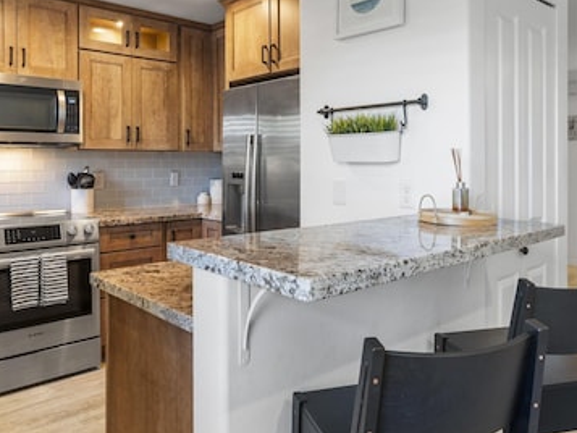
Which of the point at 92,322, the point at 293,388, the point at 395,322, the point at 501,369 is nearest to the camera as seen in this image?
the point at 501,369

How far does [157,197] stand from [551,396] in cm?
348

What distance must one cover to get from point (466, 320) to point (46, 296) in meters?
2.38

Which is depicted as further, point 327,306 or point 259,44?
point 259,44

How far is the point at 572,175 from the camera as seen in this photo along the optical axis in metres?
6.44

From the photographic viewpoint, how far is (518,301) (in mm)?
1267

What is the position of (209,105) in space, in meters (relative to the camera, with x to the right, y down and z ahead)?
(-0.65, -0.91, 4.20)

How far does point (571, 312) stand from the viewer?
4.29 ft

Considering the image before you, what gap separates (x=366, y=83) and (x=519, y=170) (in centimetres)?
82

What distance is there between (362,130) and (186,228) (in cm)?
182

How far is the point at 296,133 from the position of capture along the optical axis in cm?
289

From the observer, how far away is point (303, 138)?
9.27 feet

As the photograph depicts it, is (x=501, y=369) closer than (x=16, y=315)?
Yes

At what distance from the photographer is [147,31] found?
12.8 ft

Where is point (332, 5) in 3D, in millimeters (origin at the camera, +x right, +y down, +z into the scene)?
(220, -1071, 2559)

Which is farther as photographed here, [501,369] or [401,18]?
[401,18]

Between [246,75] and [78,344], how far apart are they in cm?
198

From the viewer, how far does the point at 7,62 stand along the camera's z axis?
3.19 metres

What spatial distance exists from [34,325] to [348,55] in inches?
92.5

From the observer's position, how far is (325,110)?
2.61 metres

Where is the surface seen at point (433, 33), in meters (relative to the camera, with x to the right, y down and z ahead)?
(0.61, -0.77, 2.13)

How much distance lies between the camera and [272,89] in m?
3.06

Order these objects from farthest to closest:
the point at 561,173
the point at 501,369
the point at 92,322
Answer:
the point at 92,322 > the point at 561,173 > the point at 501,369
